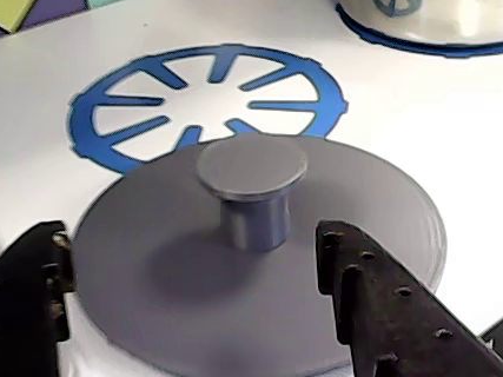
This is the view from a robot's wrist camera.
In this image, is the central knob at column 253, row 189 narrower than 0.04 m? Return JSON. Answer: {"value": true}
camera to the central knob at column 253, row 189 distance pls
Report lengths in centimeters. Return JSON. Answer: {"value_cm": 17.9}
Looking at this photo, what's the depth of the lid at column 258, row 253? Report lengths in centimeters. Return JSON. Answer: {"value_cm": 19.0}
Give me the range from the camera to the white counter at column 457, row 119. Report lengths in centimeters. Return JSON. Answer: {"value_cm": 25.3}
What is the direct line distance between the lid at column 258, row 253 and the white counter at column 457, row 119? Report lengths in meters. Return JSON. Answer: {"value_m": 0.097}
